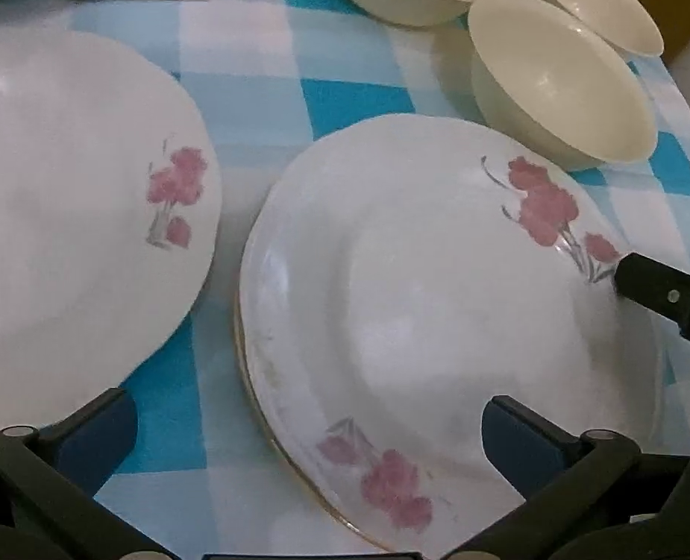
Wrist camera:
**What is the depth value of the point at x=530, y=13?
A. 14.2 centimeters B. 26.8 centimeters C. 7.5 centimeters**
B.

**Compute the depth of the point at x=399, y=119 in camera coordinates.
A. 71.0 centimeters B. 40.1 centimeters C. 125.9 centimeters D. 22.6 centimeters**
D.

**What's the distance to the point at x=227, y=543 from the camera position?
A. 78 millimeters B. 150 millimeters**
B.

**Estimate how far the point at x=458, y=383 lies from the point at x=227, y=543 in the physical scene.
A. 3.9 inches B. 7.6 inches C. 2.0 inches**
A.

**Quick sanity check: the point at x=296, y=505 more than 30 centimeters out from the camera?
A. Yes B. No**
B.

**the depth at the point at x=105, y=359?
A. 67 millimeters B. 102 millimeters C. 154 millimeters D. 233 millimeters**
C.

